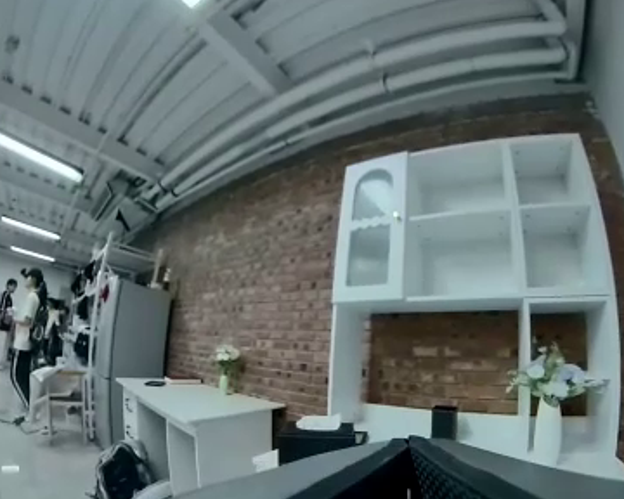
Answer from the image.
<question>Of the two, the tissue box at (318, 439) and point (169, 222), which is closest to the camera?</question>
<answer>It's the tissue box at (318, 439).</answer>
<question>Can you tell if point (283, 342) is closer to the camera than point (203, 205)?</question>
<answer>Yes</answer>
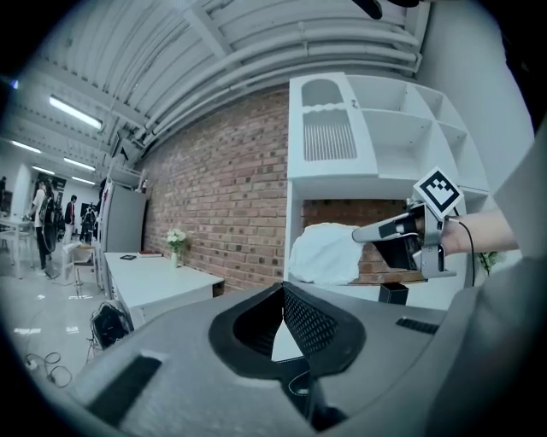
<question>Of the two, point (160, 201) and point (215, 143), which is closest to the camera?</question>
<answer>It's point (215, 143).</answer>
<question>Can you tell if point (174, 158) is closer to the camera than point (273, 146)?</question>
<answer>No</answer>
